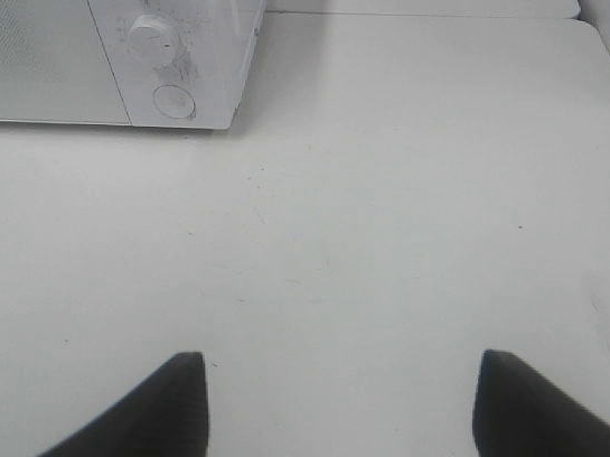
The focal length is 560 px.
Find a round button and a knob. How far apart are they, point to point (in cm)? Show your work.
Round button: pixel (174, 101), depth ≈ 50.0 cm
Knob: pixel (153, 36), depth ≈ 43.3 cm
Difference in the image plane ≈ 3.2 cm
Depth difference = 50.0 - 43.3 = 6.7 cm
Distance = sqrt(difference in the image plane^2 + depth difference^2) = sqrt(3.2^2 + 6.7^2) = 7.4 cm
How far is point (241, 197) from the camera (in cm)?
49.2
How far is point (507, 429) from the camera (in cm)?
10.2
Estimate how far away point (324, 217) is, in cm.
47.8
